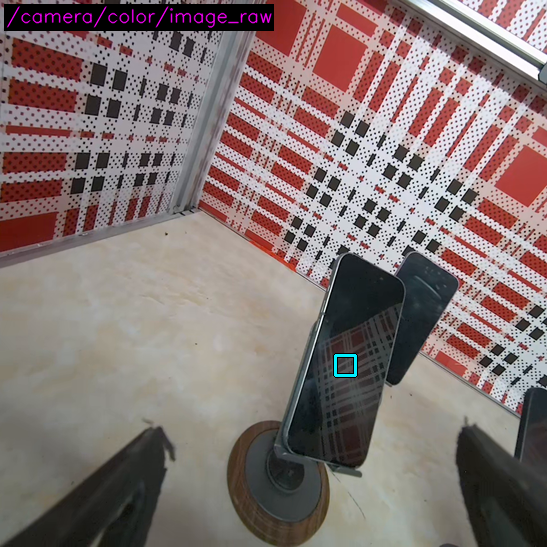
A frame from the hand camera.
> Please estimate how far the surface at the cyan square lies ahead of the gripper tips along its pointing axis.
12.2 centimeters
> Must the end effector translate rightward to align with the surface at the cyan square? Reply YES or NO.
YES
